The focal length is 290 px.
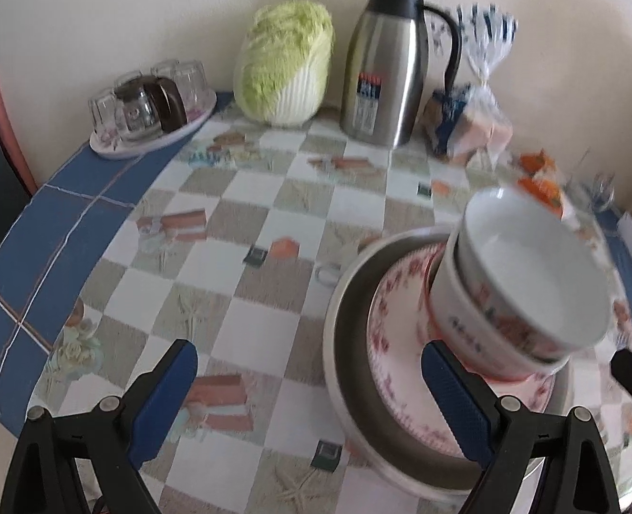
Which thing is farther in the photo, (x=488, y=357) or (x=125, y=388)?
(x=125, y=388)

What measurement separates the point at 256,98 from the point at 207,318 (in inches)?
12.51

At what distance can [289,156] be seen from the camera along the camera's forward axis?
0.404m

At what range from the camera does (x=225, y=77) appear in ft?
1.717

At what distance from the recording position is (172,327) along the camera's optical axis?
0.245 meters

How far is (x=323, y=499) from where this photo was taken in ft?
0.549

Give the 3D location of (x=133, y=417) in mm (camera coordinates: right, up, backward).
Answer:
(-50, -44, -60)

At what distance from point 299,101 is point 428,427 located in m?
0.430

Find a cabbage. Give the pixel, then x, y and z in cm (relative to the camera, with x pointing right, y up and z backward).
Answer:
(285,62), at (-3.9, 26.8, -33.9)

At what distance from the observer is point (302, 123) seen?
1.506ft

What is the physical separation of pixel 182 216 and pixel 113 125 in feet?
1.097

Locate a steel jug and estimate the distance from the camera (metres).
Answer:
[389,62], 0.338 metres

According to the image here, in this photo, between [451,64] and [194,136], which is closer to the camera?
[451,64]

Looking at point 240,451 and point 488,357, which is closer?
point 488,357

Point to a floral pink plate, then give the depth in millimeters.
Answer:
[394, 363], 203 millimeters

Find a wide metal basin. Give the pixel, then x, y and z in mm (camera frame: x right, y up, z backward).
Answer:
[347, 329], at (22, -50, -198)

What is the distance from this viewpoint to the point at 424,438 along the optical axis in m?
0.151

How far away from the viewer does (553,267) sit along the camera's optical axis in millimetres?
151

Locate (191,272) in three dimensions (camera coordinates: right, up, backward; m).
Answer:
(-0.127, -0.016, -0.282)

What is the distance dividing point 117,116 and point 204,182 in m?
0.240

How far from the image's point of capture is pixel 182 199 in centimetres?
34.3
